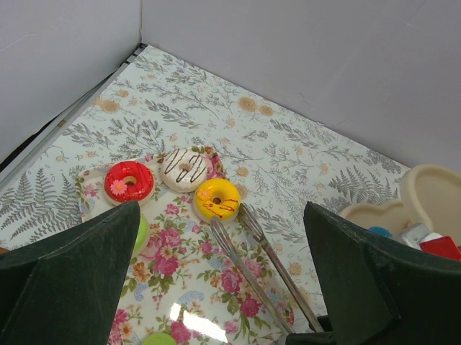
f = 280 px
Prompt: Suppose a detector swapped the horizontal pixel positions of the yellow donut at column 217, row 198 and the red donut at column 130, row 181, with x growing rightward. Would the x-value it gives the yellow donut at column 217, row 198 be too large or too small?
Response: too small

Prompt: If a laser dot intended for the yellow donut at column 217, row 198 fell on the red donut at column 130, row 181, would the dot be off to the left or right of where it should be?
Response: left

